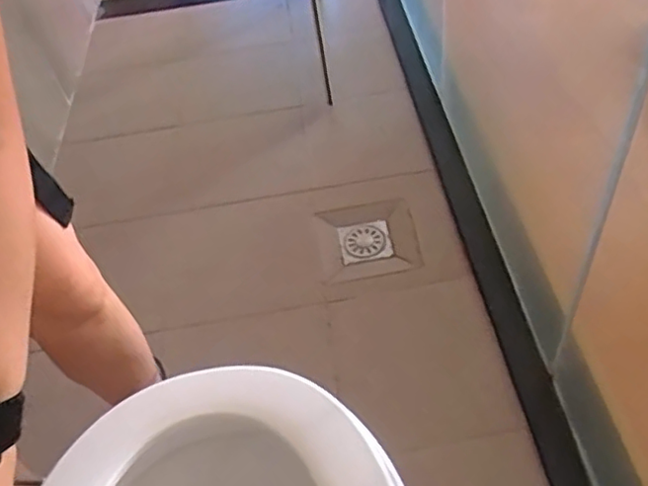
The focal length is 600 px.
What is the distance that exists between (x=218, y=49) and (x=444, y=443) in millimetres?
1507

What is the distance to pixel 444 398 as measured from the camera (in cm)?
101.9

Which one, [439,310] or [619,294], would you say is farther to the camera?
[619,294]

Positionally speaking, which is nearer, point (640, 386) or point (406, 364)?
point (406, 364)

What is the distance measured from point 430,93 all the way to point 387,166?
23.2 centimetres

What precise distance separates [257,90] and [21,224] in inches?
61.13

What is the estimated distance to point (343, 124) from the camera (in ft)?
5.315

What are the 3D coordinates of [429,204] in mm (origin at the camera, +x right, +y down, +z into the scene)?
(228, -82, 1292)

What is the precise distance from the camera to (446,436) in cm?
98.5

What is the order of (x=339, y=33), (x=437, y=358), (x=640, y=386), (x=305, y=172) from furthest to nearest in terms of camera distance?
(x=339, y=33)
(x=305, y=172)
(x=640, y=386)
(x=437, y=358)

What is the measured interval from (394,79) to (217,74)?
0.599 m

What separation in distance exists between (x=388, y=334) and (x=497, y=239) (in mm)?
287

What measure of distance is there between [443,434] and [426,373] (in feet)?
0.368

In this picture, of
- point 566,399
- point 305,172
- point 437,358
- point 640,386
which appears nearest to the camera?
point 566,399

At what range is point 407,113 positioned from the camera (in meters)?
1.525

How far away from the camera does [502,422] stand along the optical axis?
3.147 feet

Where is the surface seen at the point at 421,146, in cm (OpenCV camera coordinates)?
(23.4, -23.1, 143.5)

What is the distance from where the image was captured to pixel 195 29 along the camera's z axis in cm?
211.2

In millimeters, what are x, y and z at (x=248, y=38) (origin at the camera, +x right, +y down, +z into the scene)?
(-243, -664, 1976)

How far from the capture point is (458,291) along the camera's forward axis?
1.138 meters

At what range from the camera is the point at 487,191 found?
1253 millimetres

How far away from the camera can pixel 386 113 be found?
1.565 metres

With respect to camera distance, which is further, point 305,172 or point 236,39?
point 236,39
